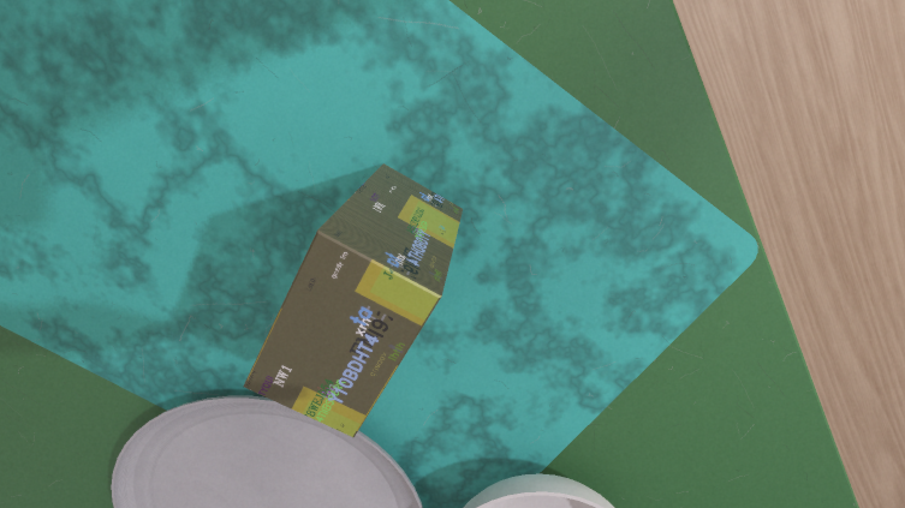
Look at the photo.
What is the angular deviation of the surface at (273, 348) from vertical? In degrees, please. 90°
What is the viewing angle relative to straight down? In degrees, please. 22°
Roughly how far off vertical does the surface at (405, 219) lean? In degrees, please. 0°
